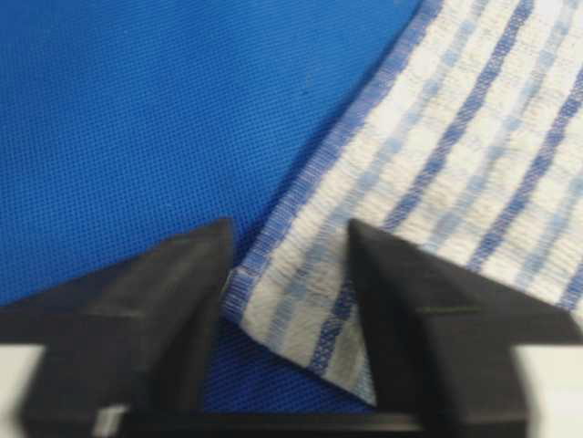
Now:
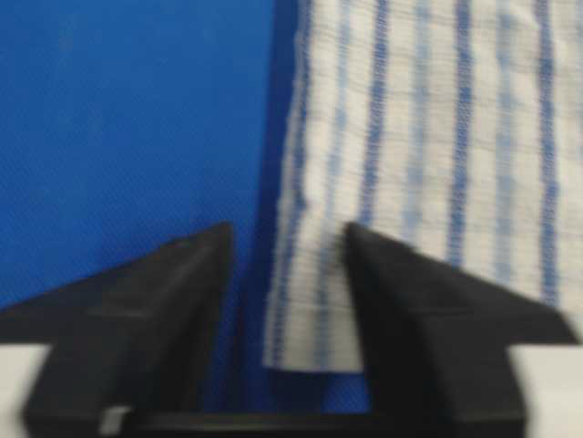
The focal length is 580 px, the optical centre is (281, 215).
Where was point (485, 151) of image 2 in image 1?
out of view
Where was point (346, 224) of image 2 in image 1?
moved
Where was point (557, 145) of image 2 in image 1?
out of view
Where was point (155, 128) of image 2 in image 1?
out of view
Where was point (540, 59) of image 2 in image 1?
out of view
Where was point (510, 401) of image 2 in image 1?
on the gripper
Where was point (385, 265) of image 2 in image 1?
on the gripper
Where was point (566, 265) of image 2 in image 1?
out of view
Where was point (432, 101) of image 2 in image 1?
out of view
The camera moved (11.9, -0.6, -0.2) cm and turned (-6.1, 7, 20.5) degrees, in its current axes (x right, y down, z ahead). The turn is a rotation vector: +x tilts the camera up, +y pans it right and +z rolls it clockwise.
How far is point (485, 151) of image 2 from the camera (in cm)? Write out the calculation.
Same point in image 1: out of view, so can't triangulate
Estimated depth ≈ 17.8 cm
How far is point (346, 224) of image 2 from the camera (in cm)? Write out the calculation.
Same point in image 1: it moved, so can't triangulate
Estimated depth ≈ 16.1 cm
